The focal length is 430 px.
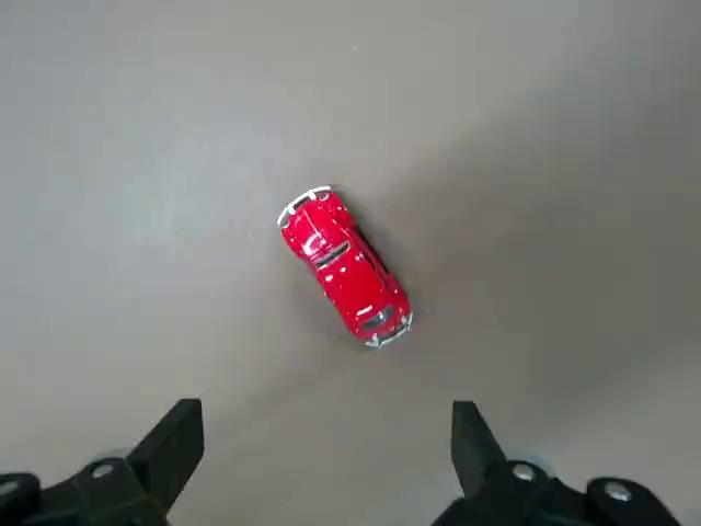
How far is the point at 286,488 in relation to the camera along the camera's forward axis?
334mm

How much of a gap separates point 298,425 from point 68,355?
17.9 centimetres

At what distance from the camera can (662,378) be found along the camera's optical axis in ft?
1.03

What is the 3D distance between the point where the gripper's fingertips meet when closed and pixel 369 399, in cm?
17.1

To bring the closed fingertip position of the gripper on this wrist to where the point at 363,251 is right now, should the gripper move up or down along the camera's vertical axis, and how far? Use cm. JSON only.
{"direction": "up", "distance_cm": 6.2}

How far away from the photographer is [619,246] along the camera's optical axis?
295 millimetres

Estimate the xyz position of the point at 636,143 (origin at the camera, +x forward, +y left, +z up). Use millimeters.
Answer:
(281, -190, 84)

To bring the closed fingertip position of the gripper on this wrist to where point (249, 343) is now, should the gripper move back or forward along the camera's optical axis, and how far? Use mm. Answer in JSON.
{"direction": "forward", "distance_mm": 155}

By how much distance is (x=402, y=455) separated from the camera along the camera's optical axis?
32.8 cm

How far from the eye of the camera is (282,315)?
1.008 ft

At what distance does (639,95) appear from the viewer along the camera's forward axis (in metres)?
0.28

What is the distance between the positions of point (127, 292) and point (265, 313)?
0.329 ft

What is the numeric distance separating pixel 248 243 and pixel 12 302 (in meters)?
0.18

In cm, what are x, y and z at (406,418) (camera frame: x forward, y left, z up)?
(32.2, -4.1, -11.3)

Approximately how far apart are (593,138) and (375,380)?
225 mm

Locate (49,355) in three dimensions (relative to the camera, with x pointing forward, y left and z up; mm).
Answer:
(314, 226, -64)

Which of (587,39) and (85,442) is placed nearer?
(587,39)

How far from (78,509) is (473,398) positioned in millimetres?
281

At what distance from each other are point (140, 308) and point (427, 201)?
219 mm

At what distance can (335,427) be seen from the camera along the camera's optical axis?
0.32m

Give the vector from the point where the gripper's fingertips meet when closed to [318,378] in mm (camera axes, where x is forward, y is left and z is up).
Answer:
(160, 17, -31)

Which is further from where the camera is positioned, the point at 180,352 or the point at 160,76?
the point at 180,352

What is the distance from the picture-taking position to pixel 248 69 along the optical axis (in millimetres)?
275

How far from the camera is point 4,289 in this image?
304mm

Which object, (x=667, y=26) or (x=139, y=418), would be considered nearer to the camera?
(x=667, y=26)
